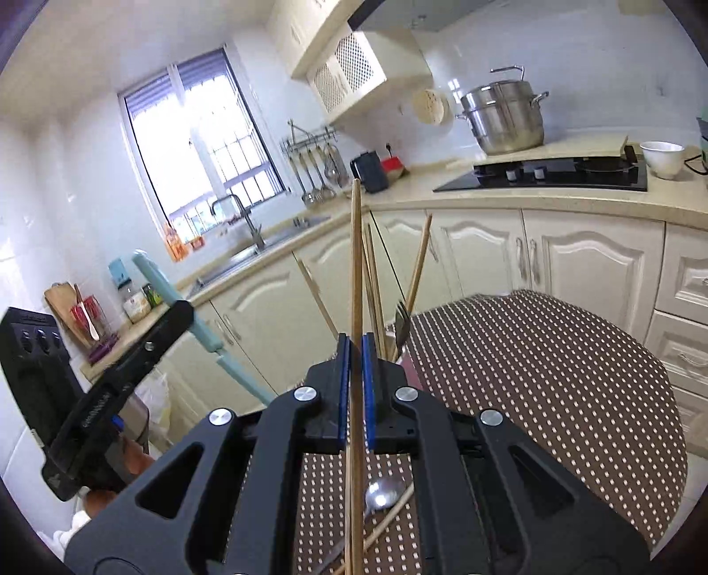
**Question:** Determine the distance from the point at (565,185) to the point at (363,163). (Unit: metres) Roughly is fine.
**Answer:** It's about 1.07 m.

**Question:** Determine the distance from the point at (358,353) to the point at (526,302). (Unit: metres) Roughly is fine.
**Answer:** It's about 0.38 m.

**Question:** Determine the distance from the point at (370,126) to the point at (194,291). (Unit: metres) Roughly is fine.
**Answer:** It's about 1.58 m.

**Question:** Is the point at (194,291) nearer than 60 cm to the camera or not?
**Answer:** no

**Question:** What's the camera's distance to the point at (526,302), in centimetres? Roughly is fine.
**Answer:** Around 38 cm.

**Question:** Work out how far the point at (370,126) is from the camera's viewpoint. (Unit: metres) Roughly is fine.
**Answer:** The camera is 1.78 m from the point at (370,126).

